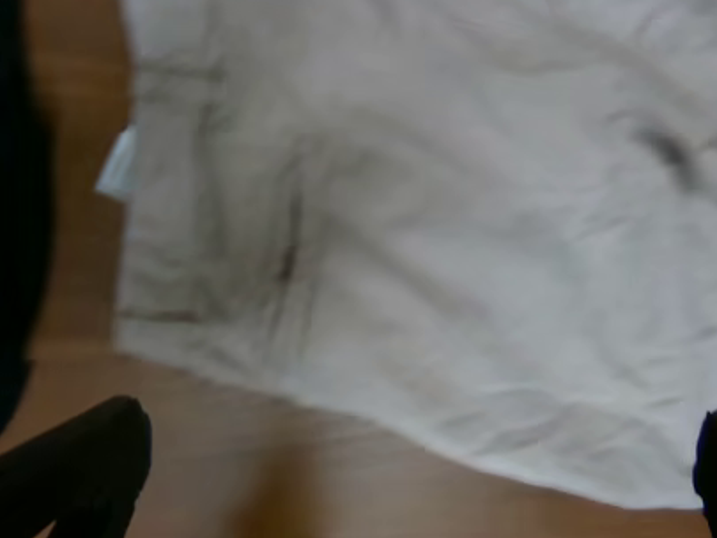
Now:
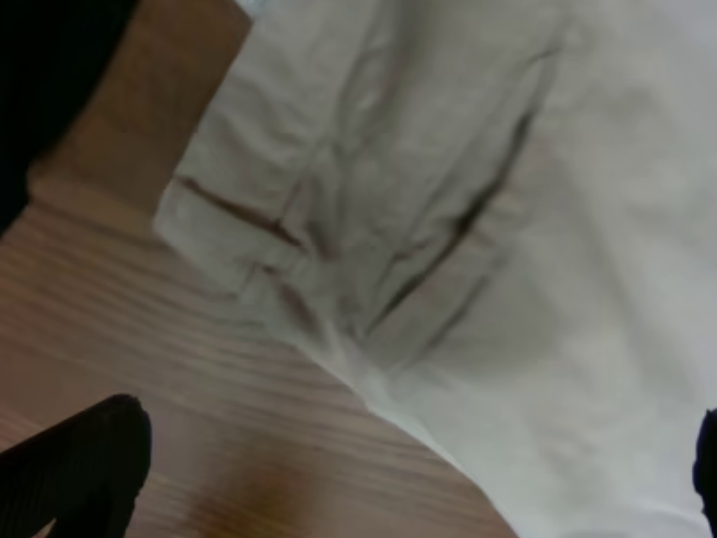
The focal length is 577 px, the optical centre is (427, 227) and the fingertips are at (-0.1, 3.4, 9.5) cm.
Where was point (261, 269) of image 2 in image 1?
[192, 346]
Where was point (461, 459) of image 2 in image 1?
[352, 406]
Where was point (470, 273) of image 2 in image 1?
[301, 299]
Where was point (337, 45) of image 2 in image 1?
[179, 200]
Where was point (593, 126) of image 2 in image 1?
[341, 185]
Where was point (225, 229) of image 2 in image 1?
[160, 331]
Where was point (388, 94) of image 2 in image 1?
[219, 218]
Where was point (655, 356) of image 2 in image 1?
[444, 297]
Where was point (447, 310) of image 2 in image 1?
[298, 324]
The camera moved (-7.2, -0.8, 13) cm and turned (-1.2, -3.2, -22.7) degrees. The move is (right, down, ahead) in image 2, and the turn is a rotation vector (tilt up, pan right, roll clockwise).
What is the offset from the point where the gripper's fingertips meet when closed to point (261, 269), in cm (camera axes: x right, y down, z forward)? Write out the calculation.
Match in image 1: (192, 346)
Lens distortion: small
Without the rotation = (192, 346) rotated by (1.2, 3.2, 22.7) degrees = (204, 240)
Shift in x = 204 − 261 = -57 px
Pixels from centre = 204 − 427 = -223 px
Depth = (focal length × move right − pixels from centre × move ahead) / shift = (577 × (-7.2) − (-223) × 13) / (-57) = (-4154.4 − (-2899)) / (-57) = -1255.4 / (-57) = 22.0 cm
Right of the camera = (x − centre x) × depth / focal length = (261 − 427) × 22.0 / 577 = -6.3 cm
Down from the camera = (y − centre y) × depth / focal length = (269 − 227) × 22.0 / 577 = 1.6 cm
Offset = (right, down, depth) − fingertips = (-6.3, 1.6, 22.0) − (-0.1, 3.4, 9.5) = (-6.2, -1.8, 12.5) cm
Between the fingers? no
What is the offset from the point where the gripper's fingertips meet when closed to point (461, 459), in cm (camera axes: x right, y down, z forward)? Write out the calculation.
Match in image 1: (352, 406)
Lens distortion: small
Without the rotation = (352, 406) rotated by (1.2, 3.2, 22.7) degrees = (324, 356)
Shift in x = 324 − 461 = -137 px
Pixels from centre = 324 − 427 = -103 px
Depth = (focal length × move right − pixels from centre × move ahead) / shift = (577 × (-7.2) − (-103) × 13) / (-137) = (-4154.4 − (-1339)) / (-137) = -2815.4 / (-137) = 20.6 cm
Right of the camera = (x − centre x) × depth / focal length = (461 − 427) × 20.6 / 577 = 1.2 cm
Down from the camera = (y − centre y) × depth / focal length = (459 − 227) × 20.6 / 577 = 8.3 cm
Offset = (right, down, depth) − fingertips = (1.2, 8.3, 20.6) − (-0.1, 3.4, 9.5) = (1.3, 4.9, 11.1) cm
Between the fingers? no
